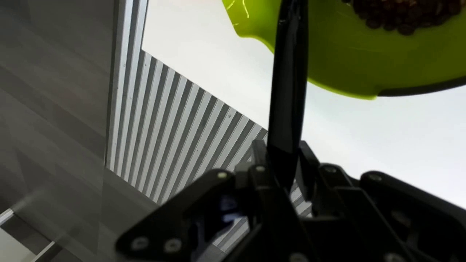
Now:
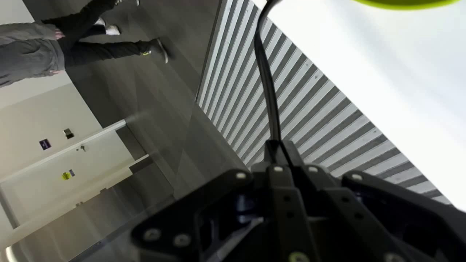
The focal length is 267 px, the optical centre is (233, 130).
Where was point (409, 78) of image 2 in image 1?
[364, 130]
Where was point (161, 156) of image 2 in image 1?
[71, 237]
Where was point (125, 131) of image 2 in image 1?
[15, 222]
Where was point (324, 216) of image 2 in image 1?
on the gripper
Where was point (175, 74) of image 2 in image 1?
[73, 142]
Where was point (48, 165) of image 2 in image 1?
out of view
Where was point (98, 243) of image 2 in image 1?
out of view
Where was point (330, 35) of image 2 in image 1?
hidden
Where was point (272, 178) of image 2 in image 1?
on the gripper
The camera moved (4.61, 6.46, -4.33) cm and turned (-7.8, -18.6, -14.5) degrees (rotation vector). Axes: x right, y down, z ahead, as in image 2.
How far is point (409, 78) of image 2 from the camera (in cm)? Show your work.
Same point in image 1: (364, 130)
Lens distortion: small
With the camera's turn undone = (364, 130) rotated by (7.8, 18.6, 14.5) degrees = (496, 143)
Shift in x = 496 - 409 = 87 px
Pixels from centre = 496 - 233 = 263 px
Depth = (focal length * move right - pixels from centre * move ahead) / shift = (267 * 4.61 - 263 * (-4.33)) / 87 = (1230.87 - (-1138.79)) / 87 = 2369.66 / 87 = 27.2 cm
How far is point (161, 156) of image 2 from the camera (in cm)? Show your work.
Same point in image 1: (71, 237)
Lens distortion: small
With the camera's turn undone = (71, 237) rotated by (7.8, 18.6, 14.5) degrees = (162, 159)
Shift in y = 159 - 156 = 3 px, too small to triangulate
Depth by eye ~ 437.9 cm
